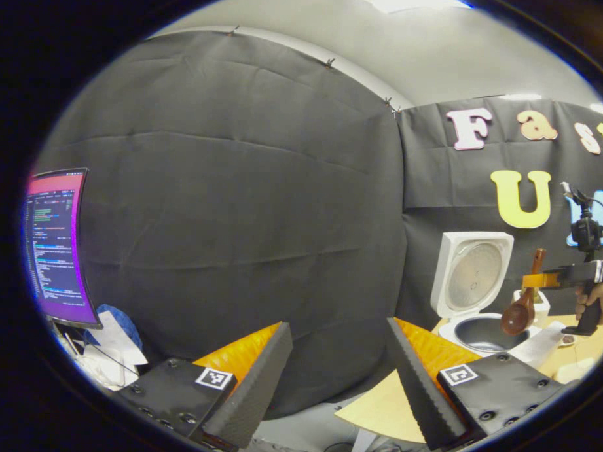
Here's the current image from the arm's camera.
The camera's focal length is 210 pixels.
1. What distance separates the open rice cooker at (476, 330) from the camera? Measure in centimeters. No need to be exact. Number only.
34
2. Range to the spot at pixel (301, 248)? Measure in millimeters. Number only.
725
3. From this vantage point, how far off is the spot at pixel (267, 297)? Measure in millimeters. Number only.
636
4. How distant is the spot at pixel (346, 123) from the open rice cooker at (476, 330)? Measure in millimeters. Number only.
1081
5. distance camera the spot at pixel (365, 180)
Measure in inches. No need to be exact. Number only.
37
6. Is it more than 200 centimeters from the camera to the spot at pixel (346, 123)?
no
